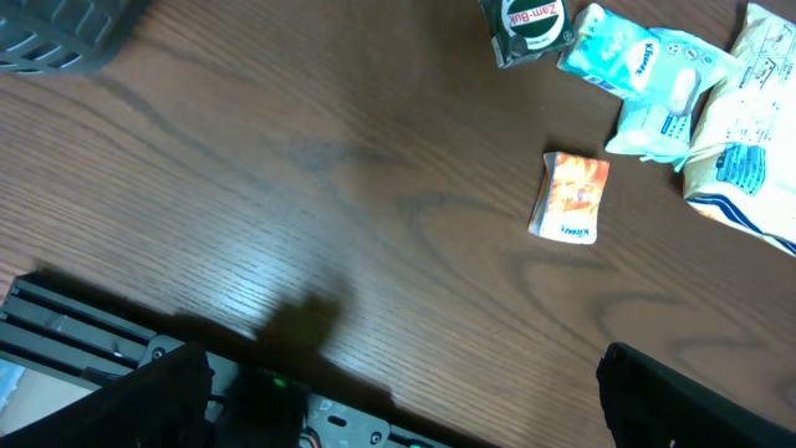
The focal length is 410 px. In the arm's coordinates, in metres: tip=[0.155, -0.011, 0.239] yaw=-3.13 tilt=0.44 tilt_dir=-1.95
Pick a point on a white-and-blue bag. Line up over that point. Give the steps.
White-and-blue bag: at (753, 118)
Spot straight below the gripper: (348, 248)
Error right in the image ≈ 0.351 m
Error up in the image ≈ 0.115 m
Image right, in the arm's axes = (cos(yaw), sin(yaw)) = (cos(-3.13), sin(-3.13)) = (-1.000, -0.012)
Image up, in the arm's axes = (-sin(yaw), cos(yaw)) = (0.012, -1.000)
Move = error right × image right + error up × image up = 0.351 × (-1.000, -0.012) + 0.115 × (0.012, -1.000) = (-0.350, -0.119) m
Target = tip + move = (0.155, -0.011) + (-0.350, -0.119) = (-0.195, -0.130) m
Distance to move = √((-0.350)² + (-0.119)²) = 0.370 m
Lined up before moving (within 0.02 m)? 0.370 ≥ 0.02, so no
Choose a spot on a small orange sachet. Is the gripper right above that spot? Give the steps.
Small orange sachet: at (572, 197)
Spot straight below the gripper: (348, 248)
Error right in the image ≈ 0.183 m
Error up in the image ≈ 0.045 m
Image right, in the arm's axes = (cos(yaw), sin(yaw)) = (cos(-3.13), sin(-3.13)) = (-1.000, -0.012)
Image up, in the arm's axes = (-sin(yaw), cos(yaw)) = (0.012, -1.000)
Move = error right × image right + error up × image up = 0.183 × (-1.000, -0.012) + 0.045 × (0.012, -1.000) = (-0.182, -0.047) m
Target = tip + move = (0.155, -0.011) + (-0.182, -0.047) = (-0.027, -0.058) m
Distance to move = √((-0.182)² + (-0.047)²) = 0.188 m
Lined up (within 0.02 m)? 0.188 ≥ 0.02, so no
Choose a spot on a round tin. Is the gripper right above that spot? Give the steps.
Round tin: at (529, 25)
Spot straight below the gripper: (348, 248)
Error right in the image ≈ 0.145 m
Error up in the image ≈ 0.185 m
Image right, in the arm's axes = (cos(yaw), sin(yaw)) = (cos(-3.13), sin(-3.13)) = (-1.000, -0.012)
Image up, in the arm's axes = (-sin(yaw), cos(yaw)) = (0.012, -1.000)
Move = error right × image right + error up × image up = 0.145 × (-1.000, -0.012) + 0.185 × (0.012, -1.000) = (-0.143, -0.187) m
Target = tip + move = (0.155, -0.011) + (-0.143, -0.187) = (0.012, -0.198) m
Distance to move = √((-0.143)² + (-0.187)²) = 0.235 m
Lined up (within 0.02 m)? 0.235 ≥ 0.02, so no
